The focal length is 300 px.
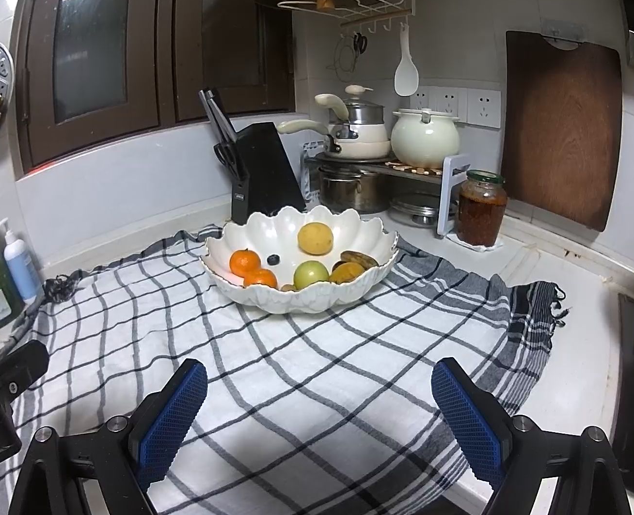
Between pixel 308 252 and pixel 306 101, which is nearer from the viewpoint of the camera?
pixel 308 252

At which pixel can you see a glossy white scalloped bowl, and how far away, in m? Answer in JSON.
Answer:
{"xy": [261, 226], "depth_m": 0.535}

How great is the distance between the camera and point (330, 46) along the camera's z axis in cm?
71.4

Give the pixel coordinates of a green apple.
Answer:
[311, 275]

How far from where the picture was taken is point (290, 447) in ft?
0.71

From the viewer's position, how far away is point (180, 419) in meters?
0.08

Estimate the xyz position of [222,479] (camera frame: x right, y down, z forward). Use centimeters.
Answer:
(-7.8, 17.8, 18.4)

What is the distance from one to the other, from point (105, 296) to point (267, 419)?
0.39 meters

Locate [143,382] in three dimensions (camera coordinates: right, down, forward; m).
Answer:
(-0.194, 0.136, 0.271)

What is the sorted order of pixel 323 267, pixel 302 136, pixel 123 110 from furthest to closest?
1. pixel 302 136
2. pixel 123 110
3. pixel 323 267

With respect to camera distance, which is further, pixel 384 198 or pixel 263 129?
pixel 384 198

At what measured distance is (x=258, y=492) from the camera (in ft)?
0.59

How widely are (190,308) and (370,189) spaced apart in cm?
49.3

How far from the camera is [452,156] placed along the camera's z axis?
526 millimetres

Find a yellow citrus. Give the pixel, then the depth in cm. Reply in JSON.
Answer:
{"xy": [315, 239], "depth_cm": 48.6}

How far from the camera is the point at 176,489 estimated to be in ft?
0.55

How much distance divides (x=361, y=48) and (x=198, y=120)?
0.46 m

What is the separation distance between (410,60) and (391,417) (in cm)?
68.9

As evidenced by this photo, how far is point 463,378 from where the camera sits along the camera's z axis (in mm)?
87

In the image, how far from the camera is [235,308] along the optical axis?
15.57 inches

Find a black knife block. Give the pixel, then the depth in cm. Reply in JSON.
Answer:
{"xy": [266, 166], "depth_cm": 63.6}
